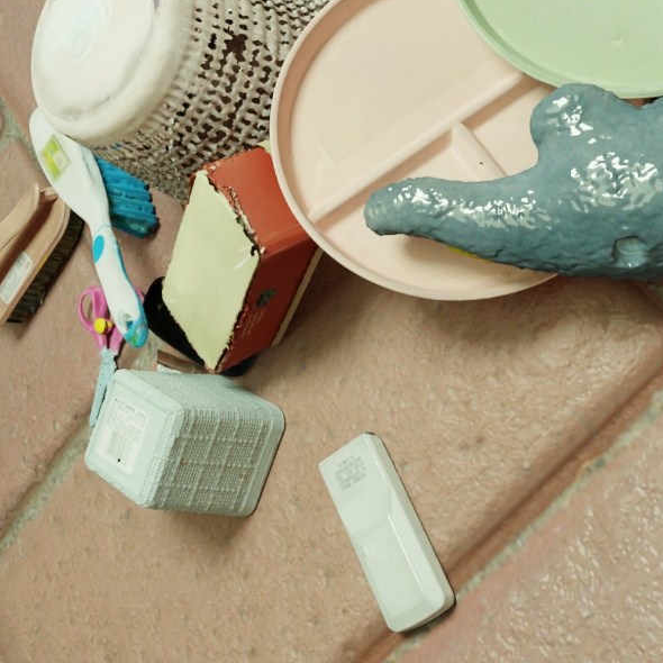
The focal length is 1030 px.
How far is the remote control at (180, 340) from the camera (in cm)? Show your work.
Opposite edges: (145, 292), (242, 375)
Actual span across the line of sight ≈ 10.4 cm
Apparent span = √((242 − 145)² + (375 − 292)²) = 128 px
Depth = focal length × actual span / apparent span = 1030 × 10.4 / 128 = 83.7 cm
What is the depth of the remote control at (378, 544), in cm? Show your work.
Opposite edges: (345, 443), (427, 623)
Actual span across the line of sight ≈ 13.2 cm
Apparent span = √((427 − 345)² + (623 − 443)²) = 198 px
Depth = focal length × actual span / apparent span = 1030 × 13.2 / 198 = 68.7 cm
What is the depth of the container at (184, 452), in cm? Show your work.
Opposite edges: (87, 442), (280, 442)
Actual span across the line of sight ≈ 14.3 cm
Apparent span = 280 − 87 = 193 px
Depth = focal length × actual span / apparent span = 1030 × 14.3 / 193 = 76.3 cm
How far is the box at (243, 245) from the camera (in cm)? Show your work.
Opposite edges: (270, 155), (191, 351)
Actual span across the line of sight ≈ 14.9 cm
Apparent span = √((270 − 191)² + (351 − 155)²) = 211 px
Depth = focal length × actual span / apparent span = 1030 × 14.9 / 211 = 72.7 cm
